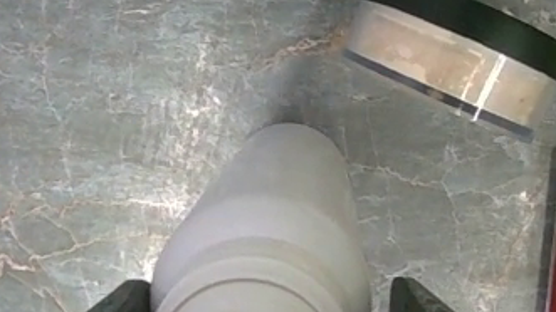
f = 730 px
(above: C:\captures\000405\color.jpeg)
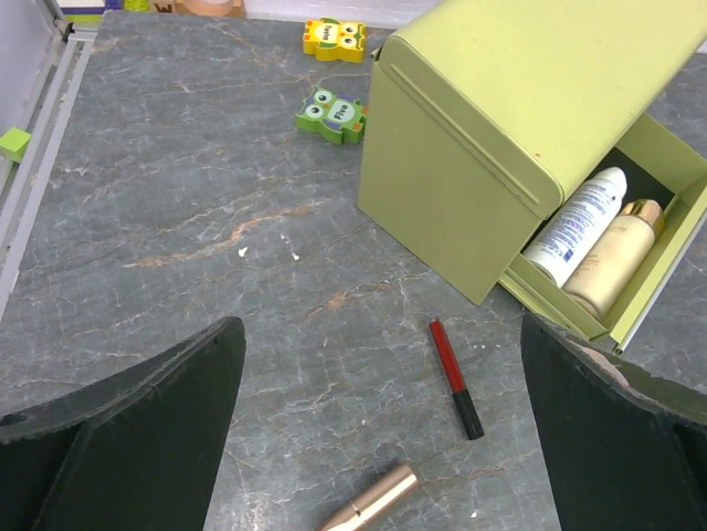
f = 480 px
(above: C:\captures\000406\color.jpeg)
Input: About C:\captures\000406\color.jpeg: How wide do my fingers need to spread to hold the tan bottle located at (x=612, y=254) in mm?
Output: 39 mm
